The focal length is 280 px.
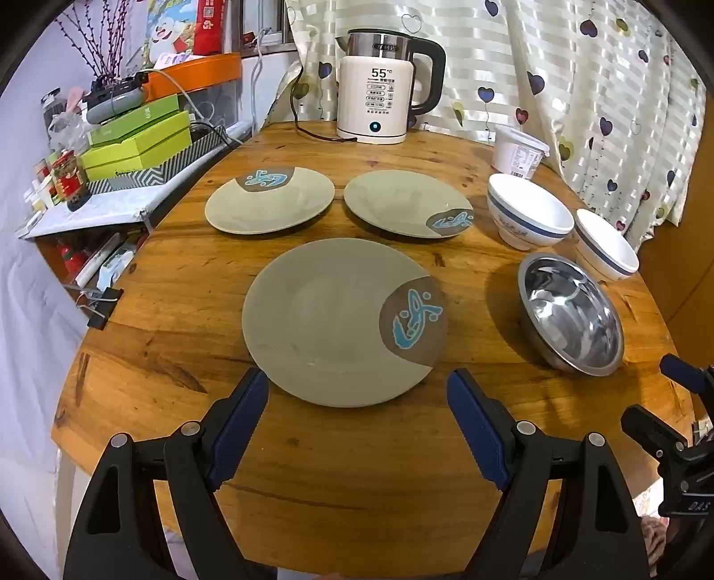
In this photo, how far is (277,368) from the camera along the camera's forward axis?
0.16 m

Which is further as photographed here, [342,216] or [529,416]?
[342,216]

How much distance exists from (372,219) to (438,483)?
0.766 ft

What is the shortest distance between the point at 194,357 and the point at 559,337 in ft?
1.01

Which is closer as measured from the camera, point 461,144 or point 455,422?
point 455,422

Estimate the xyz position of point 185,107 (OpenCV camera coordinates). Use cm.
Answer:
(-37.0, -41.9, 40.3)

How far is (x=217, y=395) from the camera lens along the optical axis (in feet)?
0.52

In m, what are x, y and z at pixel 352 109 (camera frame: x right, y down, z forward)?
(-0.004, -0.352, 0.423)

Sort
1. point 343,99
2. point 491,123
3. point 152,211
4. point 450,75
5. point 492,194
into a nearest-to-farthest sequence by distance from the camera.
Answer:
point 492,194 < point 152,211 < point 343,99 < point 450,75 < point 491,123

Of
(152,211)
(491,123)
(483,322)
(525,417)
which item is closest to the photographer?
(525,417)

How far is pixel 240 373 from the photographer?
17.2 cm

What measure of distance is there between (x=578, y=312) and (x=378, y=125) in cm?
44.5

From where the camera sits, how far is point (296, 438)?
0.484ft

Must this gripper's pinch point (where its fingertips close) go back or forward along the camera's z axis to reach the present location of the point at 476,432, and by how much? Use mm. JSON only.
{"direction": "back", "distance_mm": 53}

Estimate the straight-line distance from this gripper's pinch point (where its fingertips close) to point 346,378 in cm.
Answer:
4.1

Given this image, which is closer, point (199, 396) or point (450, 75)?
point (199, 396)

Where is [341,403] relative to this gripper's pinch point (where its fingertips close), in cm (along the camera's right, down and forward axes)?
(-0.8, 2.6, 2.2)

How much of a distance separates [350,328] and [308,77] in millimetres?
670

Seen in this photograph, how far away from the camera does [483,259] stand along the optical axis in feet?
0.85

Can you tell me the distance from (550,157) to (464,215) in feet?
1.81

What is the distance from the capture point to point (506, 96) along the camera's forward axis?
491mm

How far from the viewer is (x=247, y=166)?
378 mm

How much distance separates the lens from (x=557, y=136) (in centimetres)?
46.4

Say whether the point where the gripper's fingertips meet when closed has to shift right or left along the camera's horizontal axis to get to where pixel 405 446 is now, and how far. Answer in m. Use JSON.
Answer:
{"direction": "right", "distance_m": 0.031}

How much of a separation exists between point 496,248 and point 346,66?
1.372 feet

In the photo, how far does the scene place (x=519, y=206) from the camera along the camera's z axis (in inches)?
10.99

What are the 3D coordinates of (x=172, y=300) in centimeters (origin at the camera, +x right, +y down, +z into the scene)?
(-16.4, 0.1, 20.7)
